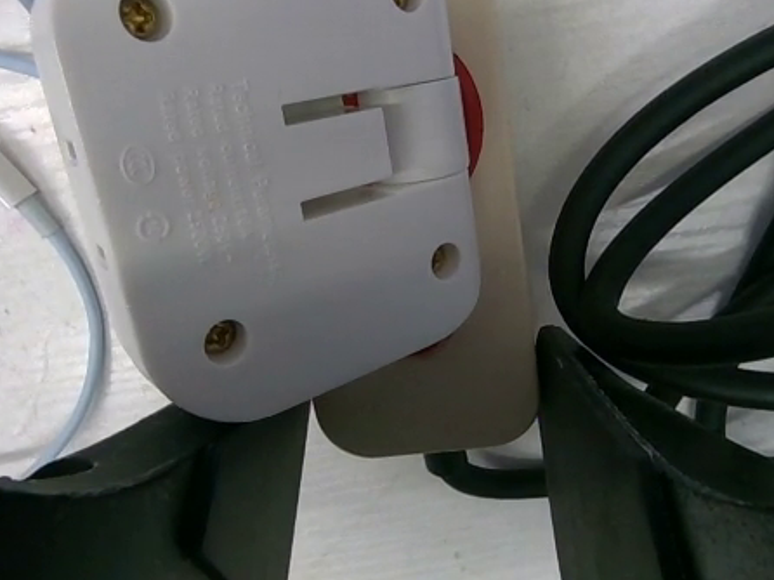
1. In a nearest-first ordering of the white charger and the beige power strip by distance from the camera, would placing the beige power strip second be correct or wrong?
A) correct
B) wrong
A
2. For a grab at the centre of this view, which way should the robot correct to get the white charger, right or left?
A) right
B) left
B
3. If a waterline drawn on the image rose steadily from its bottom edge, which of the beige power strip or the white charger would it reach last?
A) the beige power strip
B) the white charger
B
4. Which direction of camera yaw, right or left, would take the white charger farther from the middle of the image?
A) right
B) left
A
